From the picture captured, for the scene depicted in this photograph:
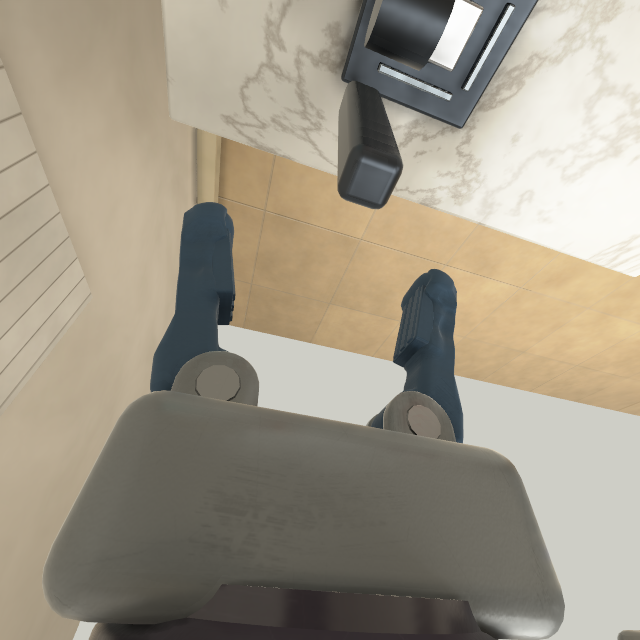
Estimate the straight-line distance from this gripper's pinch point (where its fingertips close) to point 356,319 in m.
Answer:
1.899

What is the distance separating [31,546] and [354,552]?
1089 millimetres

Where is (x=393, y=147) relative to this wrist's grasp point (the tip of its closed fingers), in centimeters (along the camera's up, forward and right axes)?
(8.1, 6.2, 4.2)

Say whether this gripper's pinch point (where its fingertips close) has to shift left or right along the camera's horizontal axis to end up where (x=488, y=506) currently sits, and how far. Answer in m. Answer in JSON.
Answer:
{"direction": "right", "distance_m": 0.025}

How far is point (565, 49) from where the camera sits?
0.323 meters

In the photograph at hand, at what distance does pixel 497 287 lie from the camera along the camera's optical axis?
5.695ft

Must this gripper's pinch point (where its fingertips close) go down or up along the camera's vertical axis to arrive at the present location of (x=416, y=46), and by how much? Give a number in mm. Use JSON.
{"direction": "up", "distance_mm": 144}

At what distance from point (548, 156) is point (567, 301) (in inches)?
71.91

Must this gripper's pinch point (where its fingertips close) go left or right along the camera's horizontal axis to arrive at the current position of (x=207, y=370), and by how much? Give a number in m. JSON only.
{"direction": "left", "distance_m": 0.027}

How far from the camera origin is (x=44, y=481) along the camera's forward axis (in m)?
0.700

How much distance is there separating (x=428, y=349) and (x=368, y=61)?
368mm

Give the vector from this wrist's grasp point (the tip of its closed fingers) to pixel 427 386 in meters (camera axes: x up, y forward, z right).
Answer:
(-0.043, -0.036, 0.028)

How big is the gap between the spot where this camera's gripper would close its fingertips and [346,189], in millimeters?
87

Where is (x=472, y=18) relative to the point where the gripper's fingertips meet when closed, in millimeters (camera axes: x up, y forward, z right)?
(263, 163, 143)

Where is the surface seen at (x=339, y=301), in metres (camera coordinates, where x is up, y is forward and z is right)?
(0.117, 1.883, 0.123)

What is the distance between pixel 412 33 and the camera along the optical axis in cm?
17.9

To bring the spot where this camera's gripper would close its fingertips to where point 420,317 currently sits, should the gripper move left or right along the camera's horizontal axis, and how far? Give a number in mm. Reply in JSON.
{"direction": "right", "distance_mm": 32}

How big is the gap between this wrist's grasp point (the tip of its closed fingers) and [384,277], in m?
1.655

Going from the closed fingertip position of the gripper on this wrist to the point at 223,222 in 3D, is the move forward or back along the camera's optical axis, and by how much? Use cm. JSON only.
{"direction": "back", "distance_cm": 2.2}

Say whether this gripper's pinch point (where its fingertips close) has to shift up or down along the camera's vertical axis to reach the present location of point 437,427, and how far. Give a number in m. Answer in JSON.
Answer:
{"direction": "down", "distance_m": 0.051}
